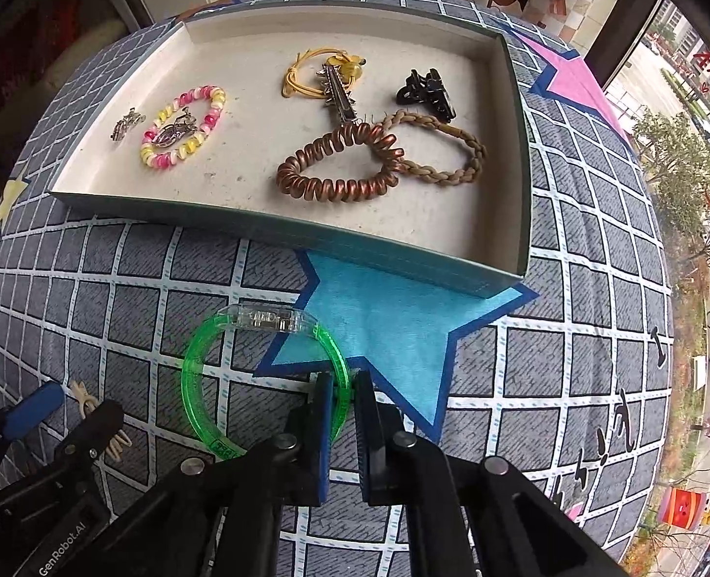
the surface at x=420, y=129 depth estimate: 0.155 meters.
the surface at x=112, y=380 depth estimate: 0.124 meters.
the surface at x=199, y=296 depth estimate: 0.135 meters.
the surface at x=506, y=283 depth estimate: 0.107 meters.
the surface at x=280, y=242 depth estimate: 0.133 meters.
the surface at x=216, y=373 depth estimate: 0.127 meters.
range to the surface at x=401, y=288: 0.136 meters.
